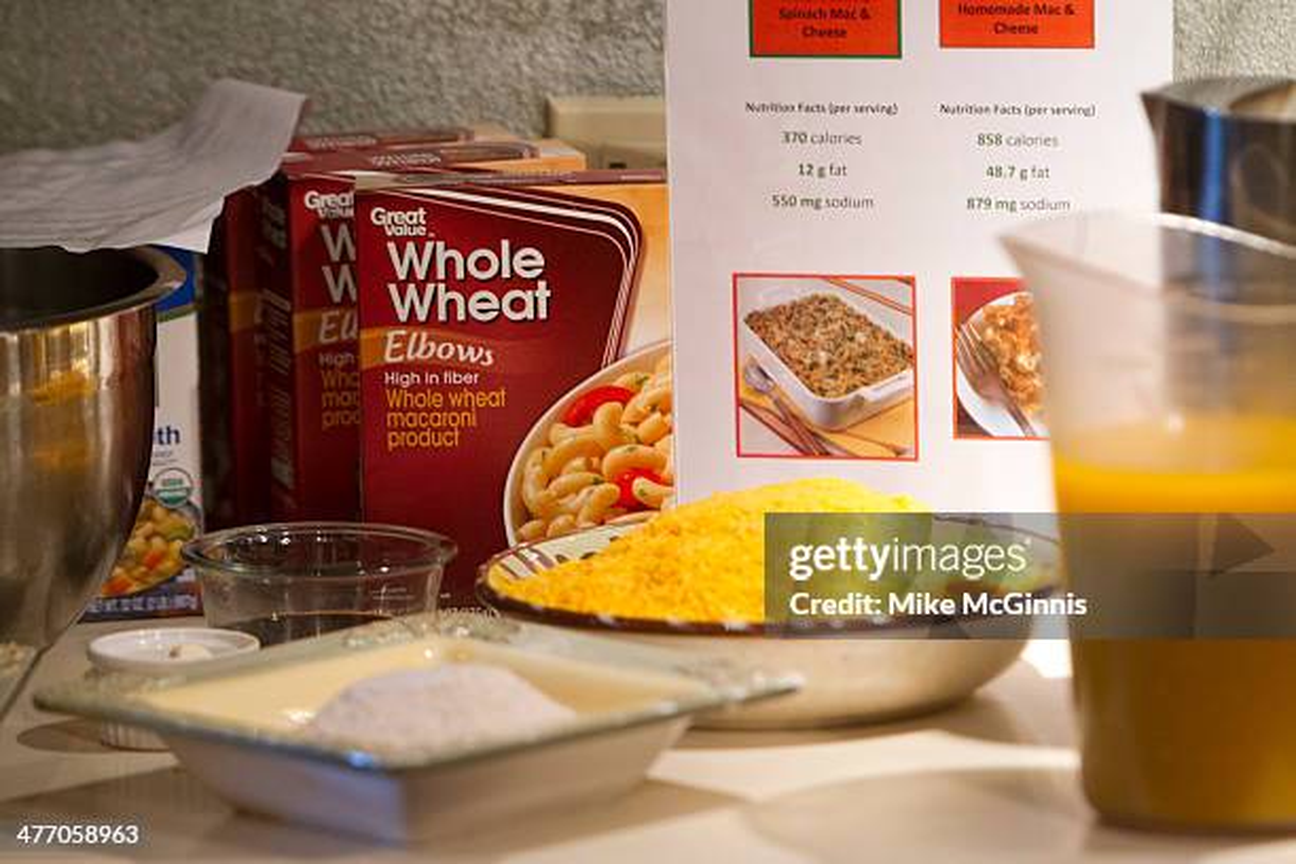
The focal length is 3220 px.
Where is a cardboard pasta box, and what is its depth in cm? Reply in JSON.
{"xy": [513, 354], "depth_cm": 132.3}
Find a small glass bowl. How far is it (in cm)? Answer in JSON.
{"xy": [316, 577], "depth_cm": 123.6}
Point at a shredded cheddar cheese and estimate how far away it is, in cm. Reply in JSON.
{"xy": [689, 555], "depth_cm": 116.7}
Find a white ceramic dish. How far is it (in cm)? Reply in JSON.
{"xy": [418, 780], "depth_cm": 101.5}
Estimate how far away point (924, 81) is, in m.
1.250
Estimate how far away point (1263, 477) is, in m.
1.018
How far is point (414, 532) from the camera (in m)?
1.284
